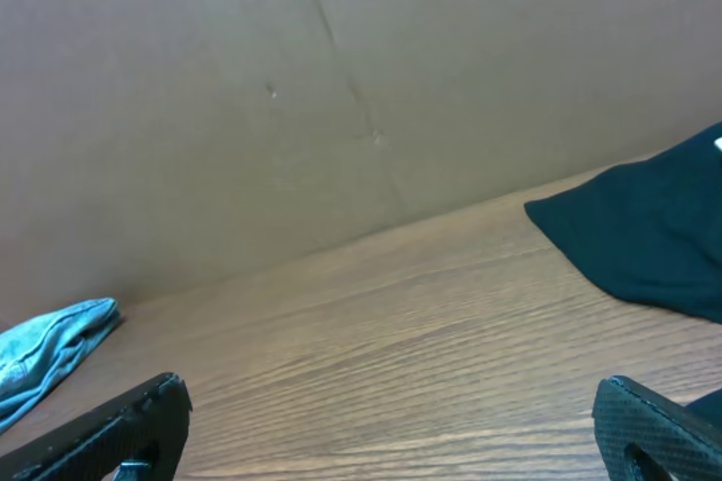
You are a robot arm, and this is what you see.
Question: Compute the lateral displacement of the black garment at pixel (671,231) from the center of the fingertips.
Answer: right 10.1 inches

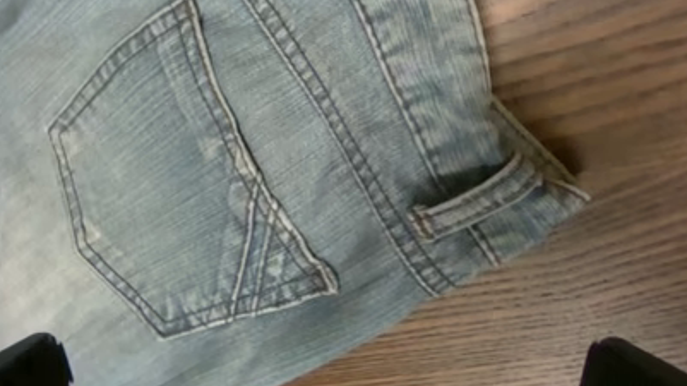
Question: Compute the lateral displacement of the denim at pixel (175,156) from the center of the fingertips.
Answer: left 2.7 inches

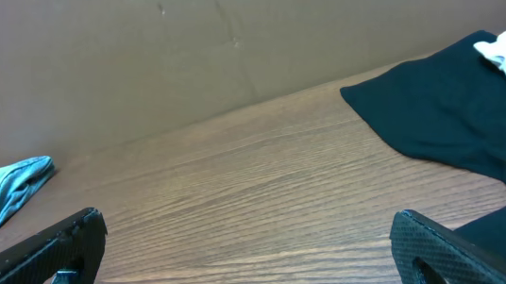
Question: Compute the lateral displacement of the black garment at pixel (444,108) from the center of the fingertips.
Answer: right 10.0 inches

